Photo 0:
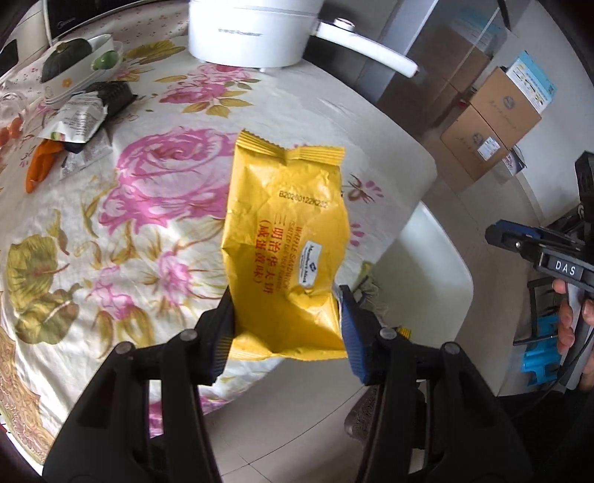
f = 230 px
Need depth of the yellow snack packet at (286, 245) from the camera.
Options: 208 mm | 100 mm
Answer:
100 mm
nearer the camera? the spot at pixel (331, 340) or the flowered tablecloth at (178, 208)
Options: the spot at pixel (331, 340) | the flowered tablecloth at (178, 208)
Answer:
the spot at pixel (331, 340)
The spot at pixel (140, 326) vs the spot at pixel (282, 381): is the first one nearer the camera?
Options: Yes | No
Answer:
Yes
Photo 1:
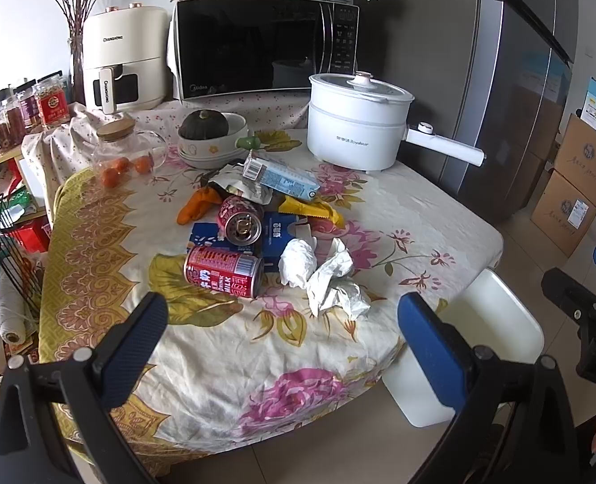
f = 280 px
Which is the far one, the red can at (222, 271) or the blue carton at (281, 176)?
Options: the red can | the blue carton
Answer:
the blue carton
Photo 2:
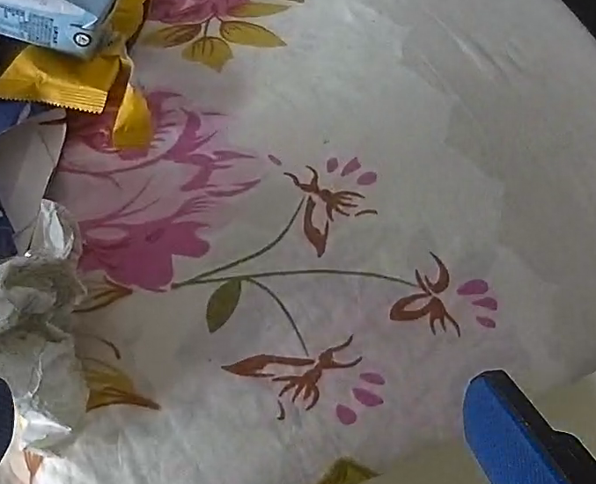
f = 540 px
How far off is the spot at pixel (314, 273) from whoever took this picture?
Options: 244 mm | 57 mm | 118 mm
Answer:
244 mm
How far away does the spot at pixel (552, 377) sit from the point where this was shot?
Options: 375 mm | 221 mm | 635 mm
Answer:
221 mm
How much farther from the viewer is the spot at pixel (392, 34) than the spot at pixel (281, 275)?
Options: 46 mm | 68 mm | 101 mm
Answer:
68 mm
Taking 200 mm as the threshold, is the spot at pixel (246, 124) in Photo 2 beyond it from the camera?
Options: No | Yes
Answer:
Yes
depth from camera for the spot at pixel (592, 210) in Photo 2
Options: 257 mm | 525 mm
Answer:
257 mm
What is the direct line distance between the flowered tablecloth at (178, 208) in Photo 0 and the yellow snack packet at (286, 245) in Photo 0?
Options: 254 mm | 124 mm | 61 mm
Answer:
124 mm
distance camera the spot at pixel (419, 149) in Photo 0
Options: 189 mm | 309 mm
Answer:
309 mm
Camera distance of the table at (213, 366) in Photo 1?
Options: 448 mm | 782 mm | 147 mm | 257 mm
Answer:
257 mm
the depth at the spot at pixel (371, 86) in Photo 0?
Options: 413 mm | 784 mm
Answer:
413 mm
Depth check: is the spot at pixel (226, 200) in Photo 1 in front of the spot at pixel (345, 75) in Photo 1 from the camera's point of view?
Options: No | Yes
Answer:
Yes
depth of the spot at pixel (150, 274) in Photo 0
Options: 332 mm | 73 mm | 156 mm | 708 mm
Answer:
156 mm
